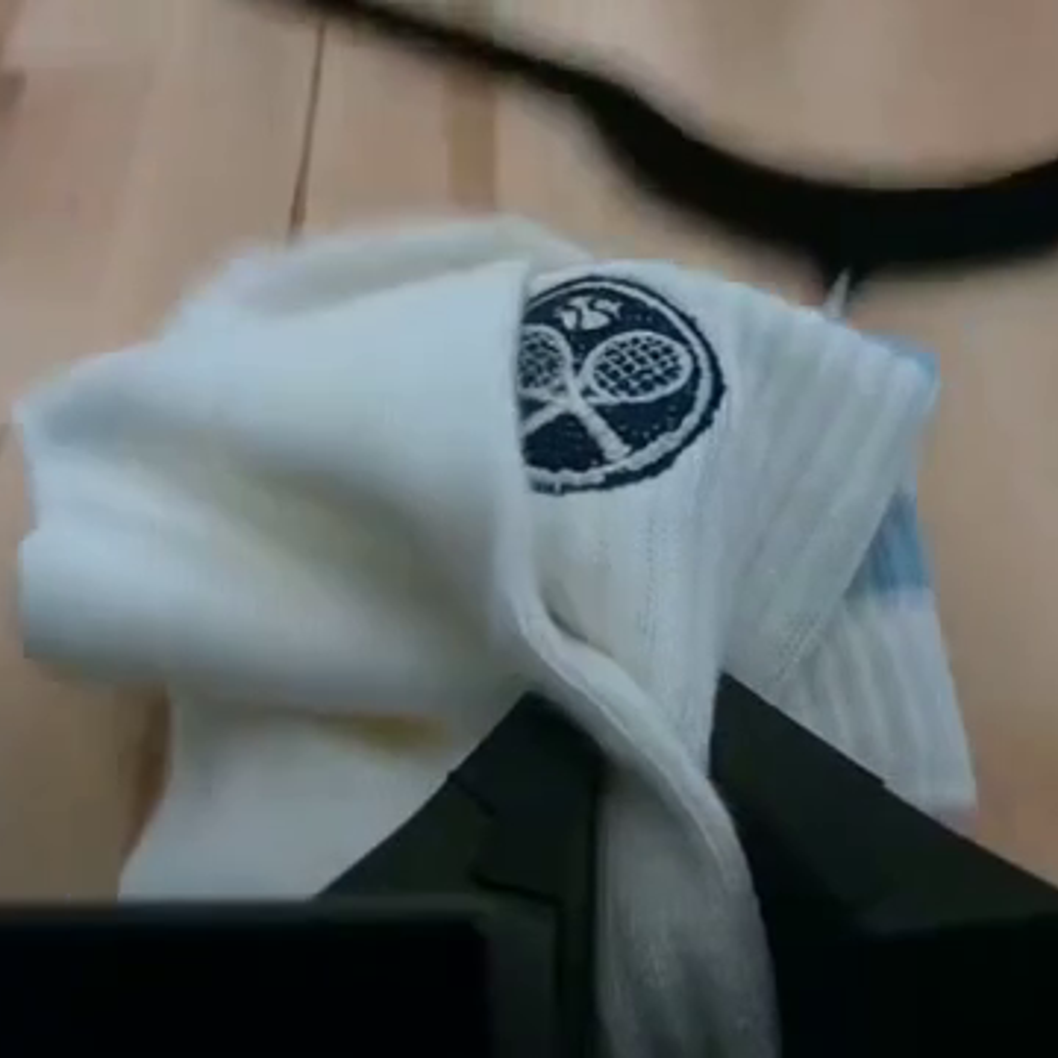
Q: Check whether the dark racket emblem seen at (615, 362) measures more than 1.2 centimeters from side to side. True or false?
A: true
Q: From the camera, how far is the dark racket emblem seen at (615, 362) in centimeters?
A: 10.7 centimeters
